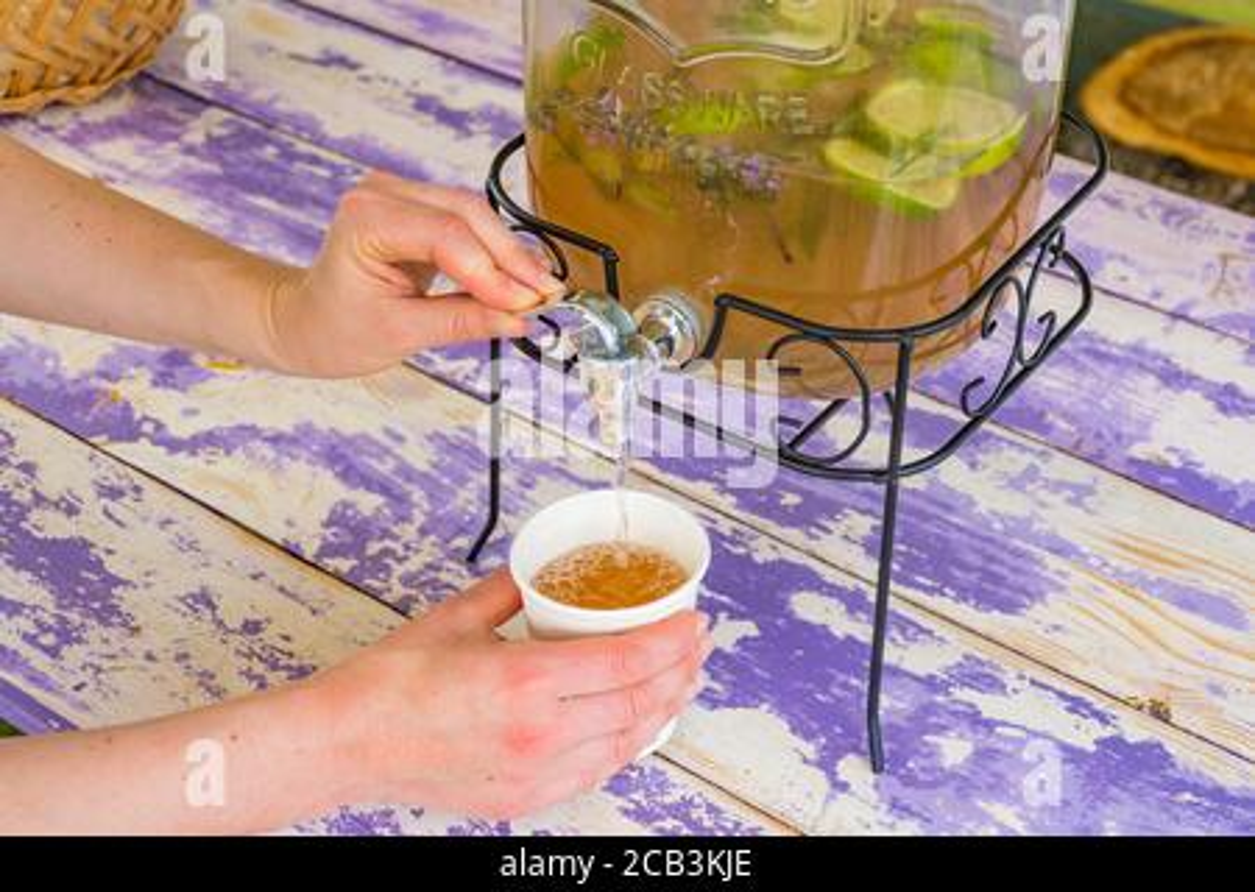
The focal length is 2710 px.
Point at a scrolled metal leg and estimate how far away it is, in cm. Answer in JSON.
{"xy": [885, 558], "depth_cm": 107.5}
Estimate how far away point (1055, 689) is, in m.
1.124
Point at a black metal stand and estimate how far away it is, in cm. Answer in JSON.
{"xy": [838, 344], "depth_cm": 104.5}
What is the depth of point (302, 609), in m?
1.168
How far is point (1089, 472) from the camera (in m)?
1.236
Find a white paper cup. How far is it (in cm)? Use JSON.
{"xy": [603, 531], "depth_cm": 109.3}
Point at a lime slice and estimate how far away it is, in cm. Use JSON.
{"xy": [941, 118], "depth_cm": 101.7}
